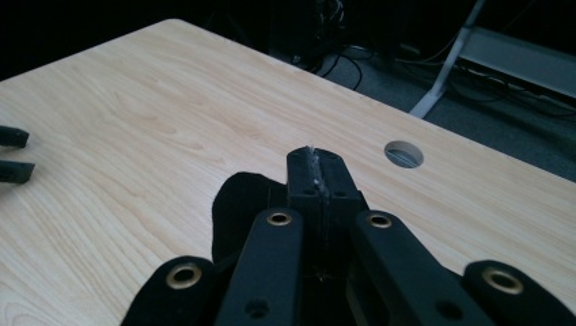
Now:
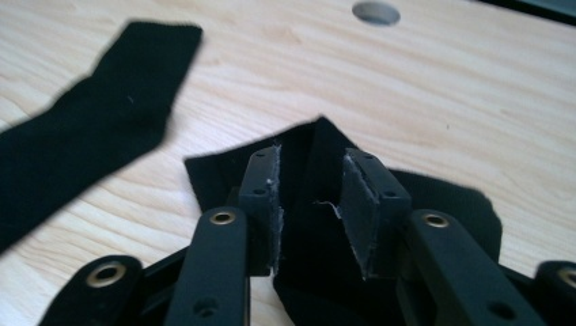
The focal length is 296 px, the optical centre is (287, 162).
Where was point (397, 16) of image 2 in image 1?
[421, 157]
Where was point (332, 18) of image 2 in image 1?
[367, 156]
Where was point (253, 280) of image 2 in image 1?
out of view
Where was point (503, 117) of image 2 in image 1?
hidden
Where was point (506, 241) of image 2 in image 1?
out of view
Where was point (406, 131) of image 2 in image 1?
hidden
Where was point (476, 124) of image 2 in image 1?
hidden
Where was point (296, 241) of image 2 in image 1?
out of view
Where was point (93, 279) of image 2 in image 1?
on the gripper
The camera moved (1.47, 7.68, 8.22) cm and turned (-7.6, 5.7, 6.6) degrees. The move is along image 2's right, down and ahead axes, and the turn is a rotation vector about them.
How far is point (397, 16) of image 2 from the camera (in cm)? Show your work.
Same point in image 1: (421, 157)
Lens distortion: small
Corrected for the turn = (421, 157) rotated by (7.6, -5.7, -6.6) degrees = (385, 105)
Parallax in y = 105 - 16 = 89 px
Pixels from centre = 105 - 162 = -57 px
Depth = (focal length · move down - pixels from centre · move ahead) / parallax = (296 · 7.68 - (-57) · 8.22) / 89 = (2273.28 - (-468.54)) / 89 = 2741.82 / 89 = 30.8 cm
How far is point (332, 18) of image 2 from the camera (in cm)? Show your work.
Same point in image 1: (367, 156)
Lens distortion: small
Corrected for the turn = (367, 156) rotated by (7.6, -5.7, -6.6) degrees = (334, 110)
Parallax in y = 110 - 18 = 92 px
Pixels from centre = 110 - 162 = -52 px
Depth = (focal length · move down - pixels from centre · move ahead) / parallax = (296 · 7.68 - (-52) · 8.22) / 92 = (2273.28 - (-427.44)) / 92 = 2700.72 / 92 = 29.4 cm
